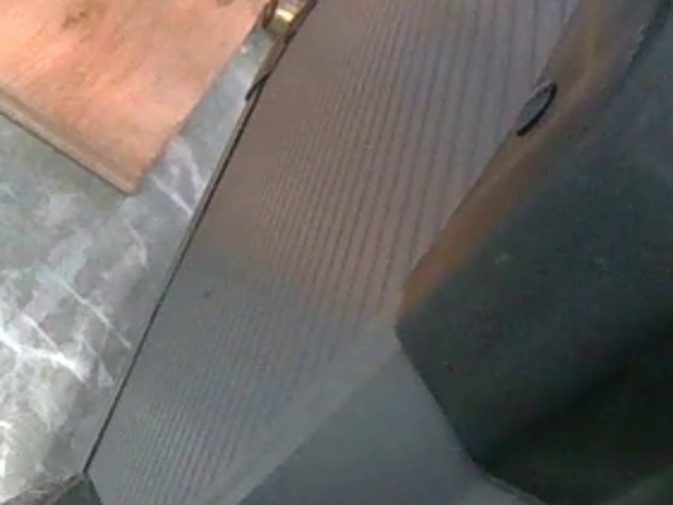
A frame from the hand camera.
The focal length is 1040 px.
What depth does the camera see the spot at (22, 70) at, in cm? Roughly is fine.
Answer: 42 cm
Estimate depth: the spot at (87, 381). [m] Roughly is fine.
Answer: 0.35 m
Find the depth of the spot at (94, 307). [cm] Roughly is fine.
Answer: 38 cm
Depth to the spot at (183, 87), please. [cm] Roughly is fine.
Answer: 48 cm
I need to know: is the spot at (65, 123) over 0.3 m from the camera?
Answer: Yes
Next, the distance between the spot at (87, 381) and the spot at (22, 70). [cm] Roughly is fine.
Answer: 14 cm
